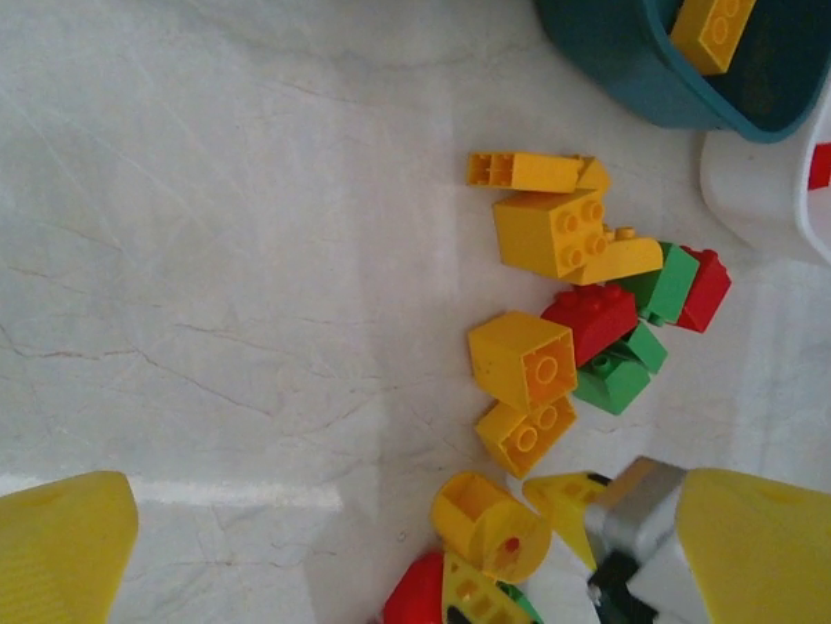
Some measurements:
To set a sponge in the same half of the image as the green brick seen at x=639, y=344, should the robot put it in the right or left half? right
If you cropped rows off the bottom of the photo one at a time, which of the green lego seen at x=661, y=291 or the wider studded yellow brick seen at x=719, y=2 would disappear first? the green lego
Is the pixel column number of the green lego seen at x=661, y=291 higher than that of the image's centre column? yes
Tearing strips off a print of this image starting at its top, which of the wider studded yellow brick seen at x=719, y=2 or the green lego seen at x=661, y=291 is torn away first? the wider studded yellow brick
